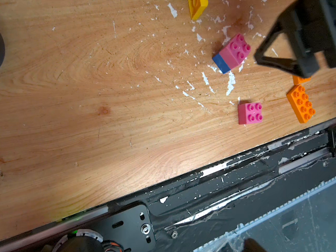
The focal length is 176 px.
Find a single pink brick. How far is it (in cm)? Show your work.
Position in the image: (250, 113)
Edge pixels: (238, 114), (261, 112)
Apparent size = √((261 - 238)² + (114 - 112)²) = 23 px
Physical size ≈ 3.6 cm
Depth = focal length · physical size / apparent size = 176 · 3.6 / 23 = 27.5 cm
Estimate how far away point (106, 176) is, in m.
0.244
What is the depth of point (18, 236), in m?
0.220
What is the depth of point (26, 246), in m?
0.220
